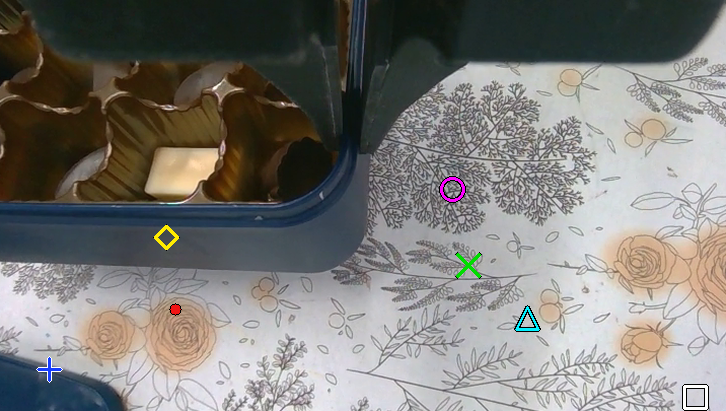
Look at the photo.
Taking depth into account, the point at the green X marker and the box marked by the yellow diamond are 15 cm apart.
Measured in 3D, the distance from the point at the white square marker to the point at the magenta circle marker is 15 cm.
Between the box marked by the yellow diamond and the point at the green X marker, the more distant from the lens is the point at the green X marker.
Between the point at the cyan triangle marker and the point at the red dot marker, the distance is 18 cm.
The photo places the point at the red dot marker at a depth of 23 cm.
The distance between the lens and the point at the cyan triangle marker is 22 cm.
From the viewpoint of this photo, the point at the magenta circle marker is 23 cm away.
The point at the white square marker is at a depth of 21 cm.
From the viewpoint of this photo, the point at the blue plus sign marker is 23 cm away.
